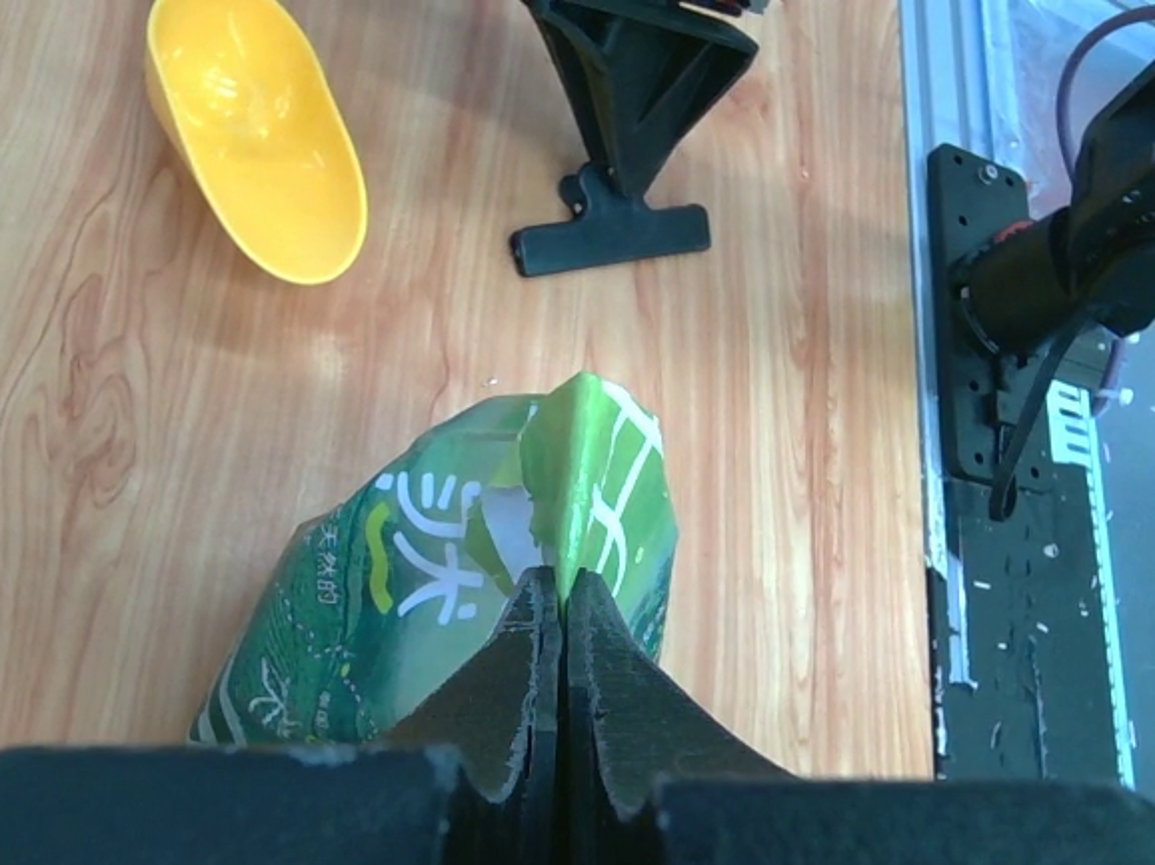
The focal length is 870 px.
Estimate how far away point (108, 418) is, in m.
0.293
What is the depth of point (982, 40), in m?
0.546
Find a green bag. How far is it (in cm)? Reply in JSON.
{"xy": [528, 488], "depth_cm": 15.5}
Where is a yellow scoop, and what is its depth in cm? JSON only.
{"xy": [240, 98], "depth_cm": 31.9}
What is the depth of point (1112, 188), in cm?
36.2
